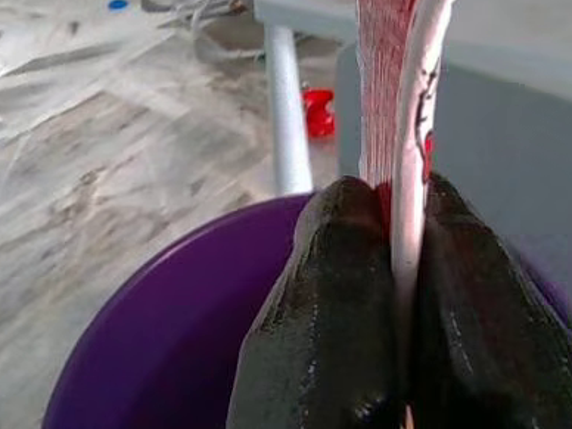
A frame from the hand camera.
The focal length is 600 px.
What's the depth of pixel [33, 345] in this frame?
1141 mm

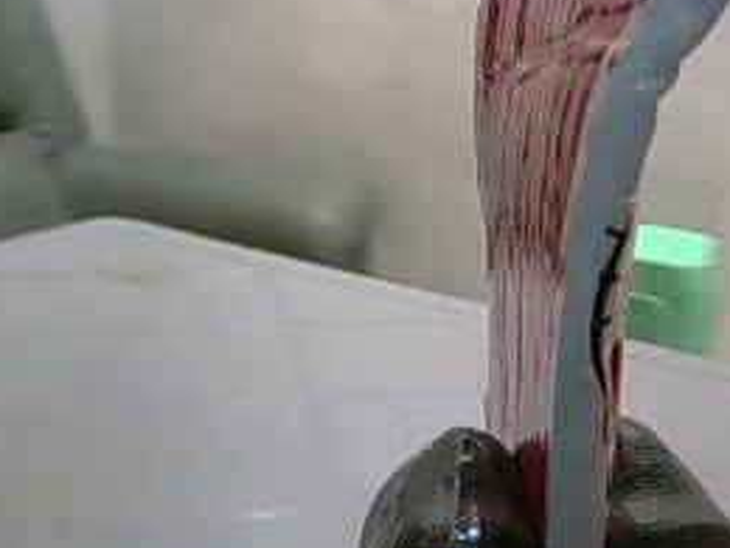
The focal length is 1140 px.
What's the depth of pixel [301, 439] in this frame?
513 mm

